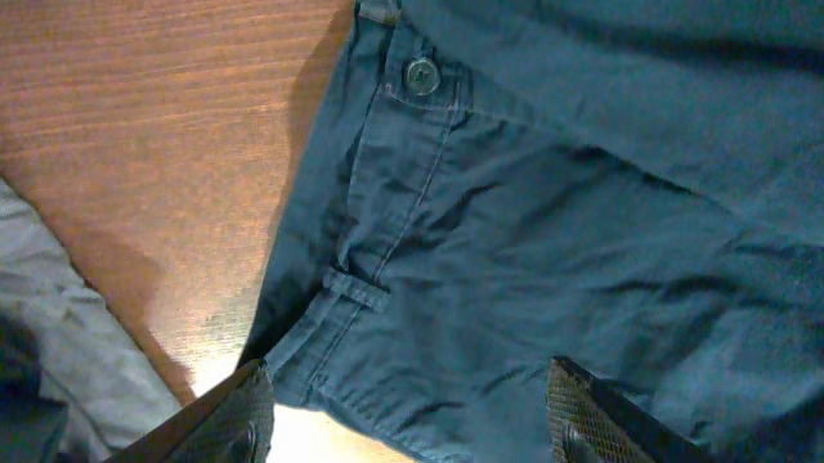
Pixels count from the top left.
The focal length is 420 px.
<question>I want to touch the metal button located at (421, 70). How should I move, in my own frame (m)?</question>
<answer>0.004 to the right / 0.055 up / 0.134 forward</answer>
<question>Along the viewing direction, how far away is the blue fabric located at (564, 207) (m)? Just the number.</question>
<answer>0.221</answer>
<question>Is the blue fabric located at (564, 207) right of the gripper or left of it?</question>
<answer>right</answer>
